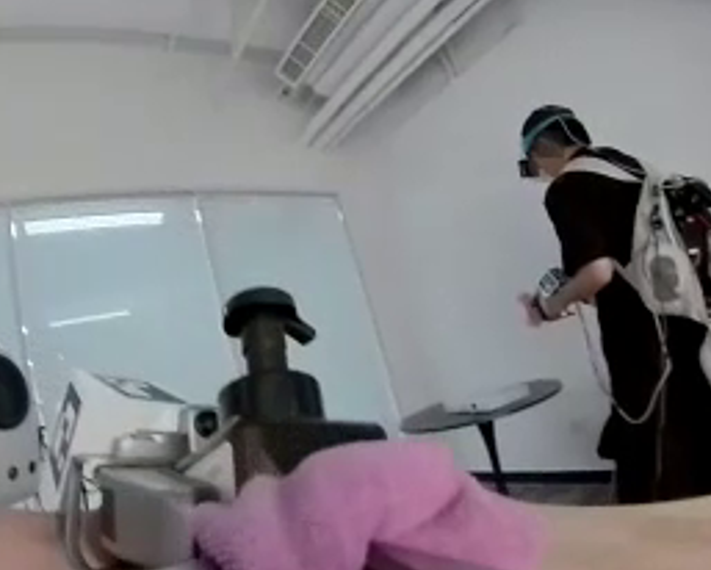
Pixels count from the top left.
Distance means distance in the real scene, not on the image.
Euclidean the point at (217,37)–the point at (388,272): 2.04 m
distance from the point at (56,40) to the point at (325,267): 2.33 m
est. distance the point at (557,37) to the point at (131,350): 2.80 m
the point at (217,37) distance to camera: 2.59 m
